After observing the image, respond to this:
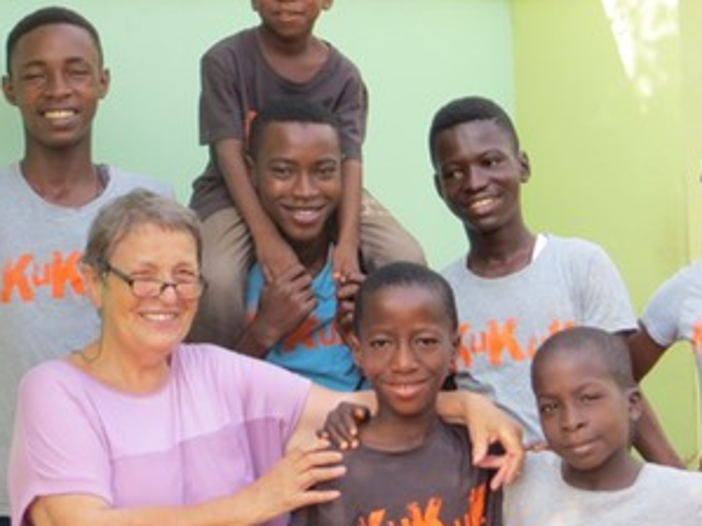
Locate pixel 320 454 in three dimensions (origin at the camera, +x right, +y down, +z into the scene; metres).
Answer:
(-0.05, 0.30, 2.50)

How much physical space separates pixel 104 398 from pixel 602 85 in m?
2.63

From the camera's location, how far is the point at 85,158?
3.22m

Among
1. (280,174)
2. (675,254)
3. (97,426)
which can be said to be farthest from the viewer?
(675,254)

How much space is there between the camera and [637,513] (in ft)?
8.39

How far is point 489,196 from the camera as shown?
3056mm

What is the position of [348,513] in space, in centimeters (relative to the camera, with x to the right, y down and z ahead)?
(0, 39, 250)

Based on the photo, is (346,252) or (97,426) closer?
(97,426)

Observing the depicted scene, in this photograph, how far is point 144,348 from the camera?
251 cm

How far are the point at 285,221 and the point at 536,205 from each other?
201cm

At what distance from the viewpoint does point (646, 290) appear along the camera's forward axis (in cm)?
469

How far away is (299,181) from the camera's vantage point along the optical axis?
9.74 feet

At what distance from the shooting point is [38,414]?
247 centimetres

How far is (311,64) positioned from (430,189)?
1212 millimetres

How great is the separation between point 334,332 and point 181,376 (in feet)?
1.74

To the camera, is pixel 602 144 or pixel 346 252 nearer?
pixel 346 252

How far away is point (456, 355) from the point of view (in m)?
2.98

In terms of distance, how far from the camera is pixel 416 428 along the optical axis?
2.60 meters

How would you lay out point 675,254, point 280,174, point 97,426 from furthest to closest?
point 675,254
point 280,174
point 97,426

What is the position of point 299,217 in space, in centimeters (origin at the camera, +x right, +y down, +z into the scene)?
(-10, -9, 300)

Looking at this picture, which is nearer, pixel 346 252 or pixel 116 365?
pixel 116 365

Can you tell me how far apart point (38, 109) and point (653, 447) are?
136cm

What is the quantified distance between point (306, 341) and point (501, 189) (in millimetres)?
482
